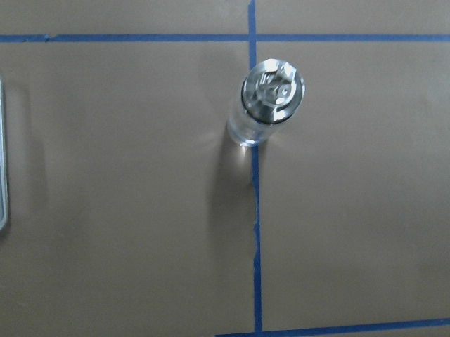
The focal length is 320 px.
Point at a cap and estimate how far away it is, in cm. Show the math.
Location: (272, 93)
Endpoints: (255, 119), (290, 64)
Span in pixels = sqrt((290 - 255)**2 + (119 - 64)**2) = 65 px
True span ~ 5.6 cm
Distance from the camera = focal length * true span / span in pixels = 320 * 5.6 / 65 = 27.6 cm
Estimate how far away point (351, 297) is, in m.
0.441
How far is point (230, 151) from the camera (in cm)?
43.4
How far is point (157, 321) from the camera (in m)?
0.420
